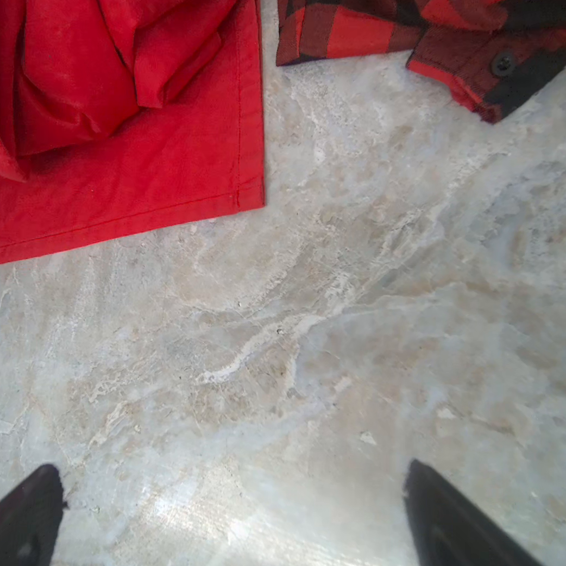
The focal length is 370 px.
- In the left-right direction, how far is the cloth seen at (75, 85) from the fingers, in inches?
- 4.3 inches left
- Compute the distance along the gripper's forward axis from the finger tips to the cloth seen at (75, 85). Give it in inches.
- 8.7 inches
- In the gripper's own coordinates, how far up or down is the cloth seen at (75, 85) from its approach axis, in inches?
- 3.3 inches up
